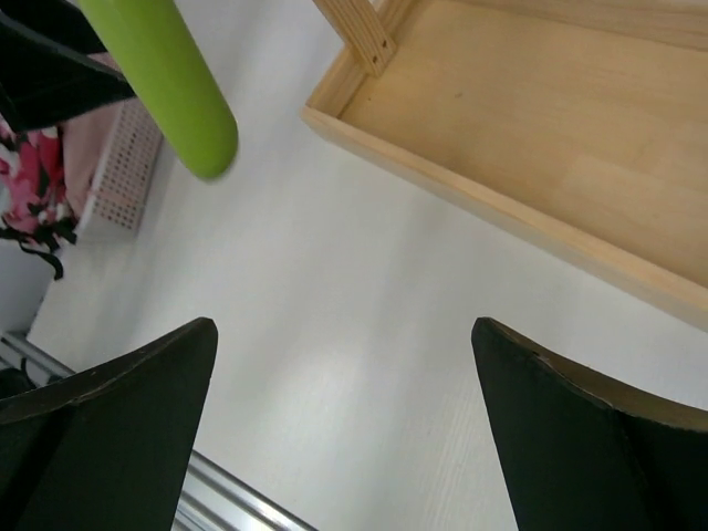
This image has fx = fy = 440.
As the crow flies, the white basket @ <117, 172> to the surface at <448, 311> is 51.8 cm.
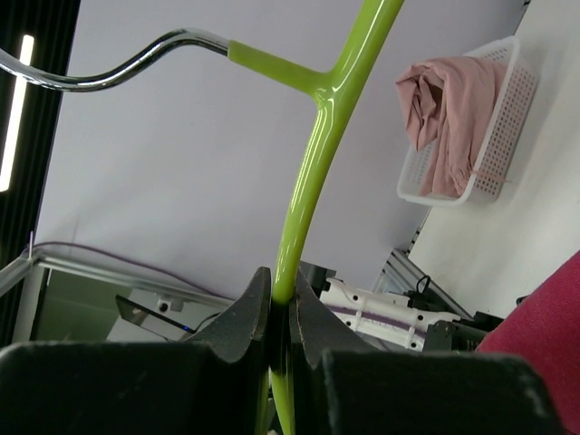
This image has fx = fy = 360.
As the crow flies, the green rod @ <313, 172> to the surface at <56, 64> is 317.3 cm.
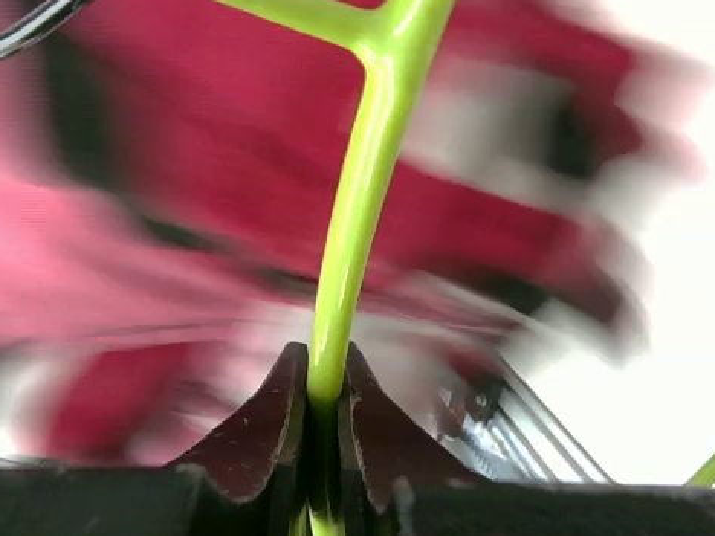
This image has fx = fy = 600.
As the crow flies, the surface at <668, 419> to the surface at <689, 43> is 28.5 cm.
